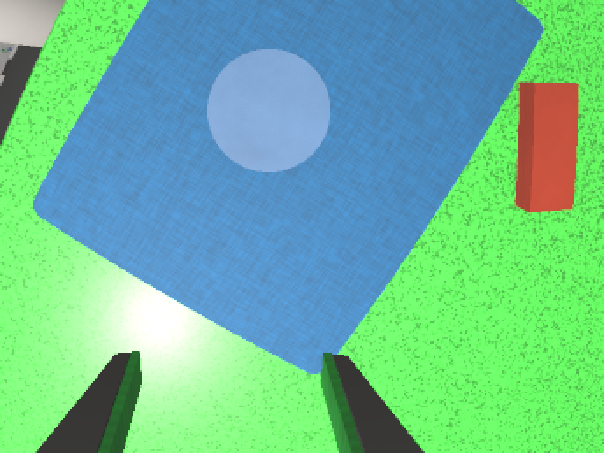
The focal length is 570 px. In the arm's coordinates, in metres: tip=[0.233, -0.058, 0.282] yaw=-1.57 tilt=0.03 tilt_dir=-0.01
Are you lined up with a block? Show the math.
Block: pixel (546, 146)
Where the gripper would land: (233, 152)
Error right in the picture: about 0.231 m
Error up in the picture: about 0.010 m
Picture right, in the arm's axes = (cos(yaw), sin(yaw)) = (cos(-1.57), sin(-1.57)) = (0.001, -1.000)
Picture up, in the arm's axes = (-sin(yaw), cos(yaw)) = (1.000, 0.001)
Move = error right * picture right + error up * picture up = 0.231 * (0.001, -1.000) + 0.010 * (1.000, 0.001) = (0.010, -0.231) m
Target = tip + move = (0.233, -0.058) + (0.010, -0.231) = (0.243, -0.289) m
Distance to move = sqrt(0.010^2 + (-0.231)^2) = 0.231 m
Lined up (within 0.02 m)? 0.231 >= 0.02, so no
